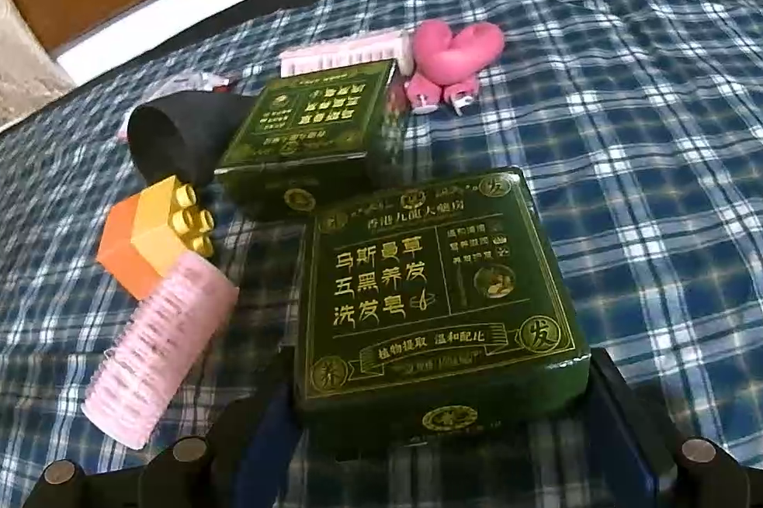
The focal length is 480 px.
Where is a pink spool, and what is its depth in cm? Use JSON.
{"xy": [136, 380], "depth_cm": 12.5}
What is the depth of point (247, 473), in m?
0.072
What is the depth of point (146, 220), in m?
0.161
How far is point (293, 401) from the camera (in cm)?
9.8
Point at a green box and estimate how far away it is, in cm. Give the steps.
Location: (438, 310)
Opposite edges: (300, 336), (563, 285)
Size in the image = sqrt((563 - 300)^2 + (336 - 285)^2) = 268 px
True size ≈ 6.2 cm
Depth = focal length * true size / size in the image = 480 * 6.2 / 268 = 11.1 cm
